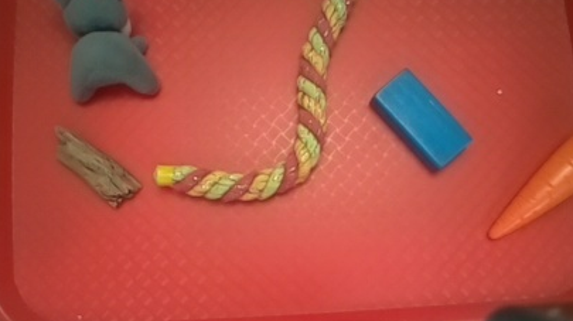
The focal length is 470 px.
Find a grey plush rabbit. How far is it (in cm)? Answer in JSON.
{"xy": [106, 44], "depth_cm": 30.7}
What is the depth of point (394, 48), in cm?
32.9
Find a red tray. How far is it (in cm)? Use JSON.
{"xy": [306, 293], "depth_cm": 31.4}
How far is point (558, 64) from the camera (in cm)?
32.7
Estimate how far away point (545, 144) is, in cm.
32.3
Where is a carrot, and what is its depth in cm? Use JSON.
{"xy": [560, 178], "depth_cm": 30.6}
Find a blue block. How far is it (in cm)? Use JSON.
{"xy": [420, 119], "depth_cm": 31.1}
